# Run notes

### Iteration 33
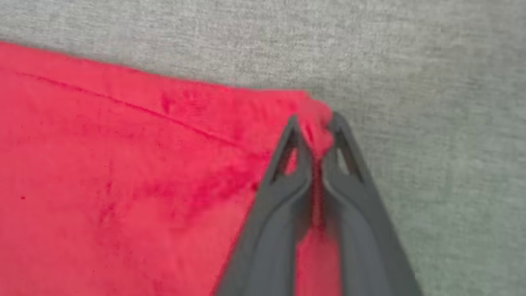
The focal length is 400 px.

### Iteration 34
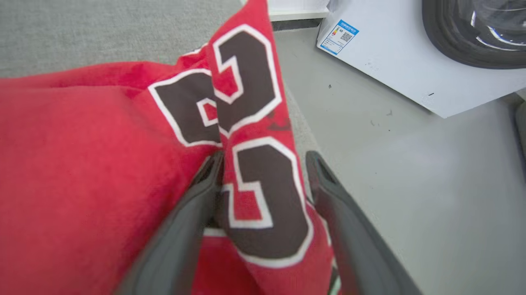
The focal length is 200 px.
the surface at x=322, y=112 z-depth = 22.4 in
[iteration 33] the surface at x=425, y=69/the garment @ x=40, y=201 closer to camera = the surface at x=425, y=69
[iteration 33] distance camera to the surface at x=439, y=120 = 4.6 in
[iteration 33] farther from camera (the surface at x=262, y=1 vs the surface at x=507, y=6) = the surface at x=262, y=1
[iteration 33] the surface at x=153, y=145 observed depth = 5.6 in
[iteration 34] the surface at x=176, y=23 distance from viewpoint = 5.5 in
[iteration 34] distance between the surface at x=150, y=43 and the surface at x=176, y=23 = 1.0 in
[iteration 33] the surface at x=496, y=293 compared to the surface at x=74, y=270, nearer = the surface at x=496, y=293
